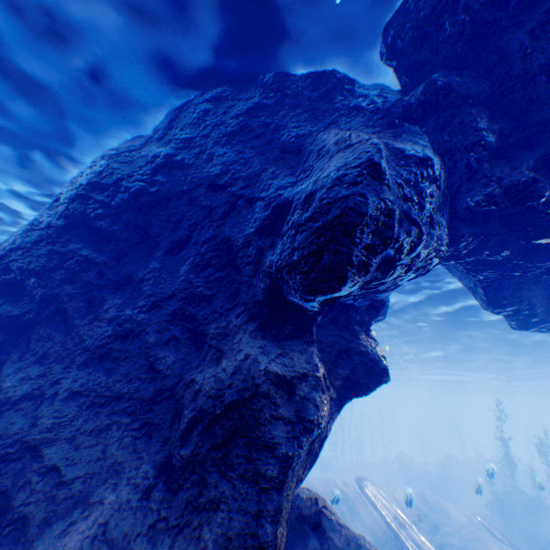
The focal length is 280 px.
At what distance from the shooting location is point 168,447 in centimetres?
385

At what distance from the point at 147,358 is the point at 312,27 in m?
6.35

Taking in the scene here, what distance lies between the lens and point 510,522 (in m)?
17.6

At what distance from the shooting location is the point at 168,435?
396cm

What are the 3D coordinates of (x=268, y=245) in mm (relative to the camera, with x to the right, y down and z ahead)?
(-100, -459, 4258)

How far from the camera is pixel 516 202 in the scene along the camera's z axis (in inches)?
168

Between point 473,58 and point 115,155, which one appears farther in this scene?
point 115,155

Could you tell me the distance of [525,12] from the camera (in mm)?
3770

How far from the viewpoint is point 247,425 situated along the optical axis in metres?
3.38

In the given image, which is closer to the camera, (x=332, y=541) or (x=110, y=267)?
(x=332, y=541)

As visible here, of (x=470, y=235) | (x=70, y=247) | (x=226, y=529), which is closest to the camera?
(x=226, y=529)

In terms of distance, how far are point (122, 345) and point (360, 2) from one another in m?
6.93

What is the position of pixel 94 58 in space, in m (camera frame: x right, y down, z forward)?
(-3.63, -4.36, 5.55)

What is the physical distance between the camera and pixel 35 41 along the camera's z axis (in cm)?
537

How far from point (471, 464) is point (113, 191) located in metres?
41.2

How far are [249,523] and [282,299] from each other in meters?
2.50

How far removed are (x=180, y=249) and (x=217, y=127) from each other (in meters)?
2.55

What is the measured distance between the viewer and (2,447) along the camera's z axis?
13.6ft

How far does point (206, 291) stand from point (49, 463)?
3284 millimetres

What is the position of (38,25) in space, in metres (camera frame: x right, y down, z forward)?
(-4.41, -4.65, 5.12)

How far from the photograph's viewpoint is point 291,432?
3.42 metres

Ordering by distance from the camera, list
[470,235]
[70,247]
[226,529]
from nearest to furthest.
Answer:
[226,529]
[470,235]
[70,247]

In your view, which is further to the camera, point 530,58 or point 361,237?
point 530,58
